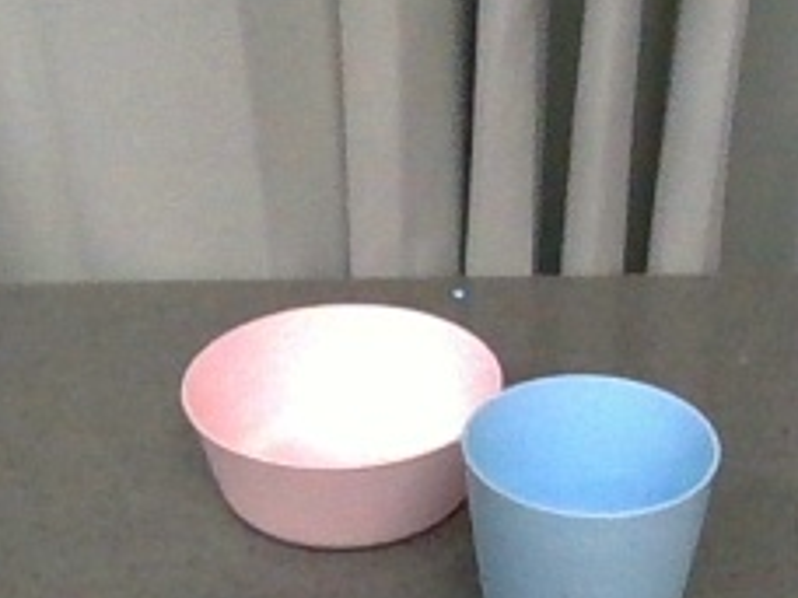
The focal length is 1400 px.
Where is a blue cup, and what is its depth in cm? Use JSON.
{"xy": [593, 470], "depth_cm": 45.9}
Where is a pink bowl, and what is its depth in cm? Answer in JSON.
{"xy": [327, 410], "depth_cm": 58.0}
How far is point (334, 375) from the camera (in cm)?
58.2
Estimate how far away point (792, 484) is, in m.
0.54
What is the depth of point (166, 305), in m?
0.68
